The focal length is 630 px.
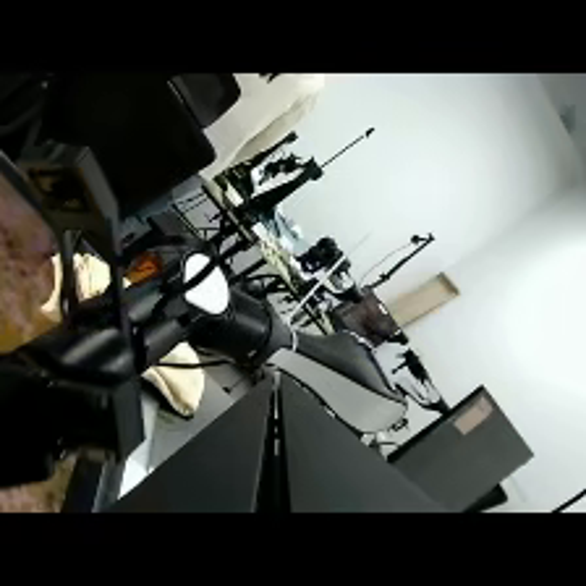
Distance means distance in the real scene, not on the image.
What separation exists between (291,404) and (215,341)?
1.177ft

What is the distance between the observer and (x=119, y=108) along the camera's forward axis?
1.599 meters

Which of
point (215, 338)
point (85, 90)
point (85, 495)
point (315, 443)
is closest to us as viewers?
point (315, 443)

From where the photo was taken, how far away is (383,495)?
0.107m

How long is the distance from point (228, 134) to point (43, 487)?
1607 mm

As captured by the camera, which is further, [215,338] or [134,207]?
[134,207]

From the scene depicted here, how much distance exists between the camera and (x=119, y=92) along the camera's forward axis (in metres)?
1.584

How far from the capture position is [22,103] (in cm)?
160.0

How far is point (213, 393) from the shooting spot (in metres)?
1.320

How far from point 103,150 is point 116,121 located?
0.085 m

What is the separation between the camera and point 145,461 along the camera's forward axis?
3.040 ft

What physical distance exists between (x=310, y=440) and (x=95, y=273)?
3.121ft

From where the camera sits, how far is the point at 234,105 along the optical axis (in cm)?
166.0

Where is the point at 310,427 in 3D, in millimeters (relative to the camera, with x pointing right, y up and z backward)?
(8, -26, -133)

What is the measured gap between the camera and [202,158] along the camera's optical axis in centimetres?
161.4

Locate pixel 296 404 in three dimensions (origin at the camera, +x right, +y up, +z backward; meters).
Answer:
(0.005, -0.023, -0.146)

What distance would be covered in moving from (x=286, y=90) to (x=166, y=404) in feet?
3.111

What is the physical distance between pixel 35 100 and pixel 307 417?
1.678m

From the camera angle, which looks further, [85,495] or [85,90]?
[85,90]

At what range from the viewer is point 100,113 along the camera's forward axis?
1613 millimetres

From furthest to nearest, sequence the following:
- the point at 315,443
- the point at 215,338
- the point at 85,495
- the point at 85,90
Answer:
1. the point at 85,90
2. the point at 85,495
3. the point at 215,338
4. the point at 315,443

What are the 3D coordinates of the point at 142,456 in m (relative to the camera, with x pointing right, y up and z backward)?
(-0.192, -0.226, -0.926)

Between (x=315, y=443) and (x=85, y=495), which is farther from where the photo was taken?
(x=85, y=495)
